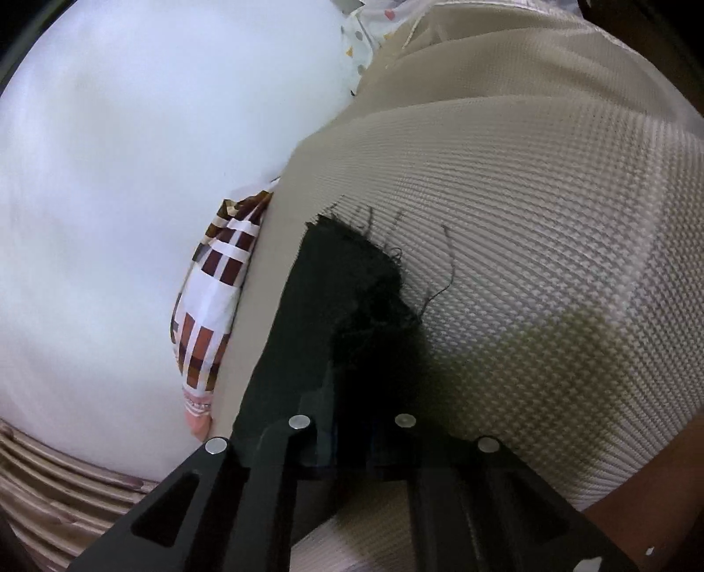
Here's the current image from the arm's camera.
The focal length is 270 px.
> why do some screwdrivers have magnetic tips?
The magnet holds steel screws on the tip so they don't fall off while you're placing them.
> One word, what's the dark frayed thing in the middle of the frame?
Fabric
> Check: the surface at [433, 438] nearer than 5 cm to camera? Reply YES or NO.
NO.
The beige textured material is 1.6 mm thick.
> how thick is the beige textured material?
It's 1.6 mm thick.
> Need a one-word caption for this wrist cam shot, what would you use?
Grasping
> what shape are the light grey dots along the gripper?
Small and round
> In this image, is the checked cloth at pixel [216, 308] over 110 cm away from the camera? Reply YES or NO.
NO.
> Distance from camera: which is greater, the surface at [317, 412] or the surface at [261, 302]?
The surface at [261, 302].
